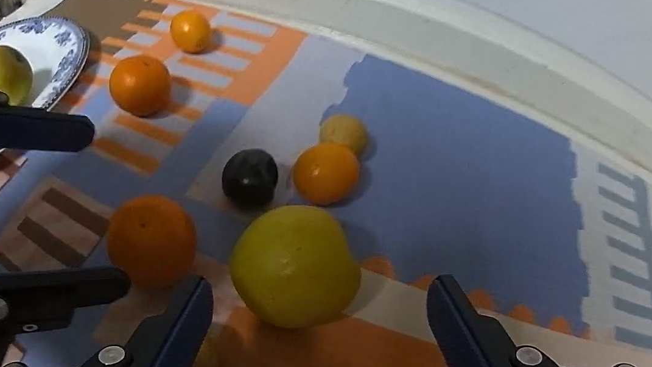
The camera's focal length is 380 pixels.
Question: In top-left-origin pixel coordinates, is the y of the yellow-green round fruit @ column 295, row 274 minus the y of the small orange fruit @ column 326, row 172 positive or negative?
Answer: positive

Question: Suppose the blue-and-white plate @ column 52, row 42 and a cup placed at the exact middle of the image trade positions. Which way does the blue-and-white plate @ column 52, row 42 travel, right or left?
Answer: right

